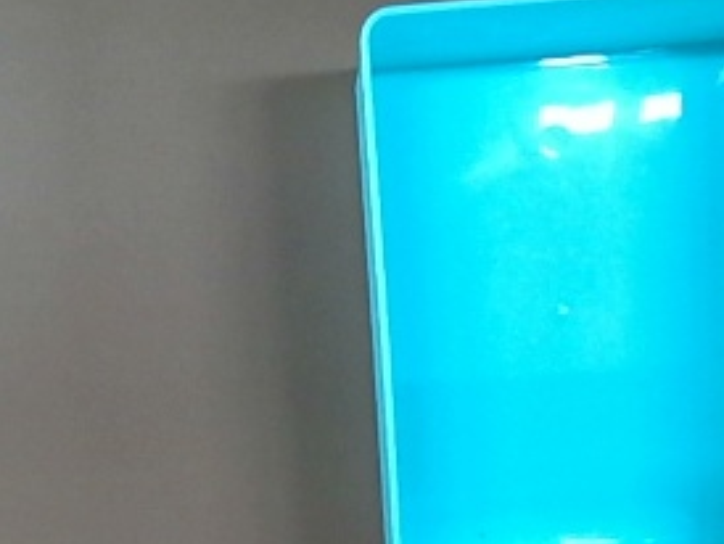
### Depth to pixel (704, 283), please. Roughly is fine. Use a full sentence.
Pixel (704, 283) has a depth from the camera of 63 cm.

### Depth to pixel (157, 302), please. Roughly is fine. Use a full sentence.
Seen from the camera, pixel (157, 302) lies at a depth of 59 cm.

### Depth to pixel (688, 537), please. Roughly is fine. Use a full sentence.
Looking through the camera, pixel (688, 537) is about 63 cm away.

